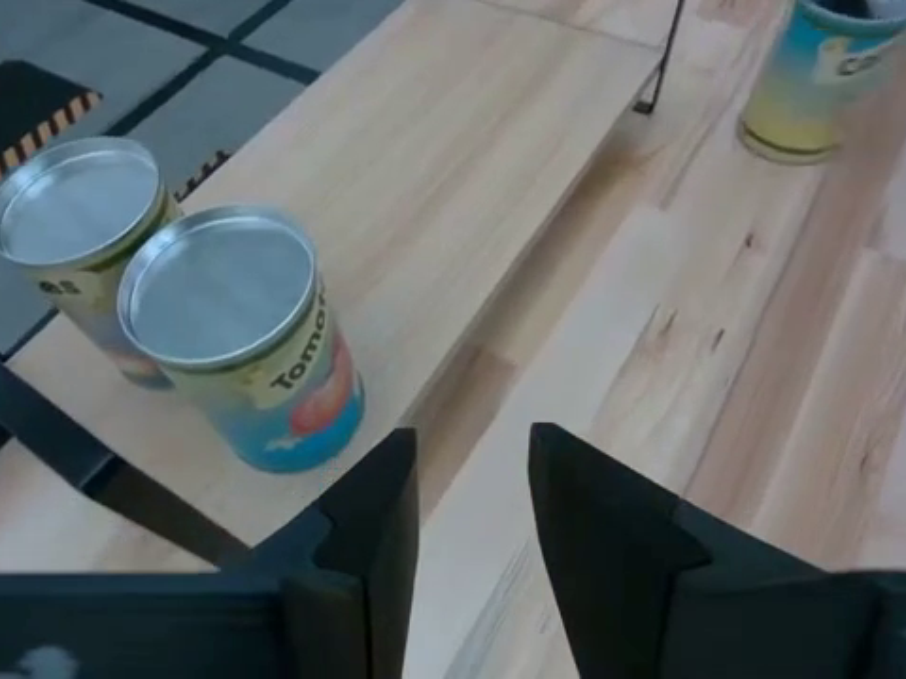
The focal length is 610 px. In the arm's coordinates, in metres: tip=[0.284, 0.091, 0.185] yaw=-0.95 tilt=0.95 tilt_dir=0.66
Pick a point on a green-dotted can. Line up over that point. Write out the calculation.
Green-dotted can: at (831, 49)
Where the gripper would land: (467, 637)
Error right in the picture: about 0.225 m
Error up in the picture: about 0.290 m
Picture right, in the arm's axes = (cos(yaw), sin(yaw)) = (cos(-0.95), sin(-0.95)) = (0.582, -0.813)
Picture up, in the arm's axes = (-sin(yaw), cos(yaw)) = (0.813, 0.582)
Move = error right * picture right + error up * picture up = 0.225 * (0.582, -0.813) + 0.290 * (0.813, 0.582) = (0.367, -0.014) m
Target = tip + move = (0.284, 0.091) + (0.367, -0.014) = (0.651, 0.077) m
Length of the move = sqrt(0.367^2 + (-0.014)^2) = 0.367 m
Lined up before the move (within 0.02 m)? 0.367 >= 0.02, so no
